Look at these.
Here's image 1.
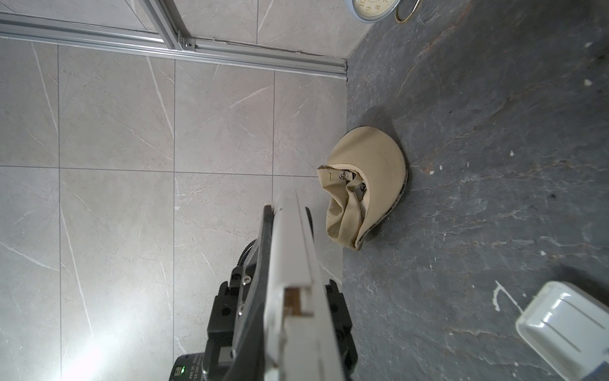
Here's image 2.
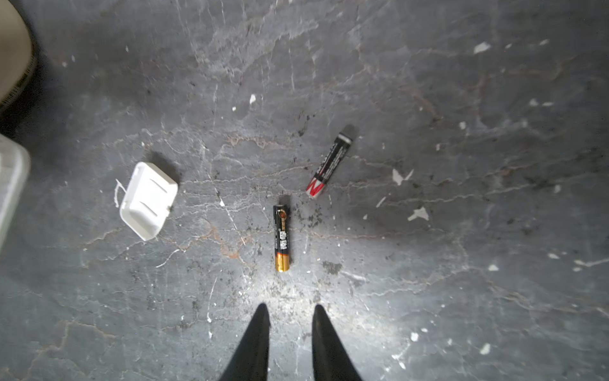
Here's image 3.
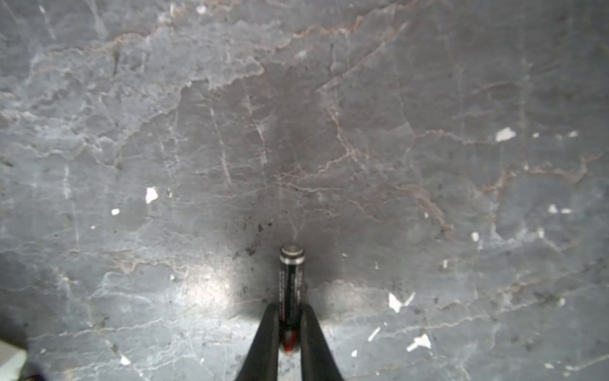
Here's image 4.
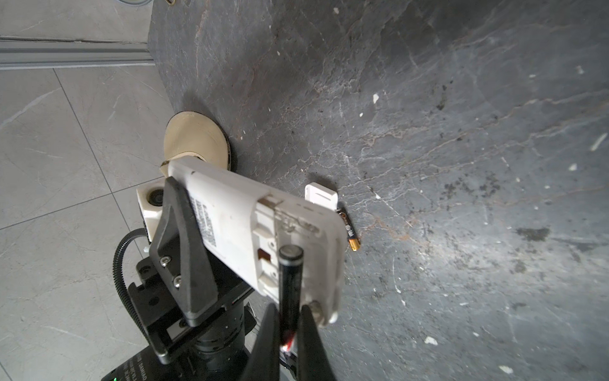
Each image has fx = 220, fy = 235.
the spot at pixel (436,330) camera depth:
20.7 cm
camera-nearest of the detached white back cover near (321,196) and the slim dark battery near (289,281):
The slim dark battery
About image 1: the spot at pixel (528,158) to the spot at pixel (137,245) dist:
70.1 cm
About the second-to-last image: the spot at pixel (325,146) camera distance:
8.3 cm
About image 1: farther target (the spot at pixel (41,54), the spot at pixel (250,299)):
The spot at pixel (41,54)
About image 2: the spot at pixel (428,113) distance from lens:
13.2 cm
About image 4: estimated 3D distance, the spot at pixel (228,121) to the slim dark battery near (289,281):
31.1 cm
